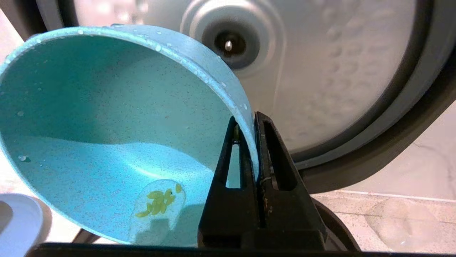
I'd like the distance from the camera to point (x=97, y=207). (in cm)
It's 15.0 centimeters away.
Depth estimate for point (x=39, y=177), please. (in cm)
13.2 centimeters or so.
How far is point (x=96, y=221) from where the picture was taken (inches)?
Point (x=96, y=221) sits about 5.7 inches away.
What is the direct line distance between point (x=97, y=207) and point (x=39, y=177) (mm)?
38 millimeters or so.
